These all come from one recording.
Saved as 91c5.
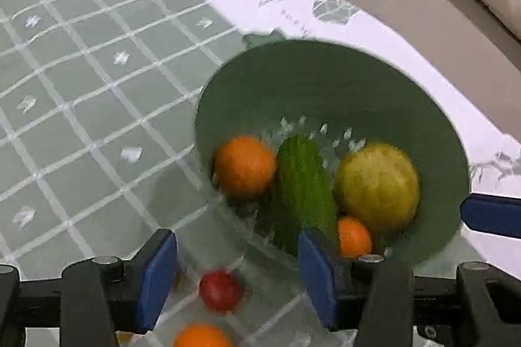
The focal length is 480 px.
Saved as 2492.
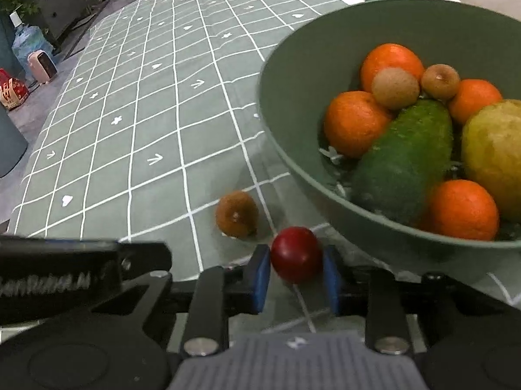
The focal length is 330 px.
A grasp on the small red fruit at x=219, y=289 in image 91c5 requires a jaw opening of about 3.1 cm.
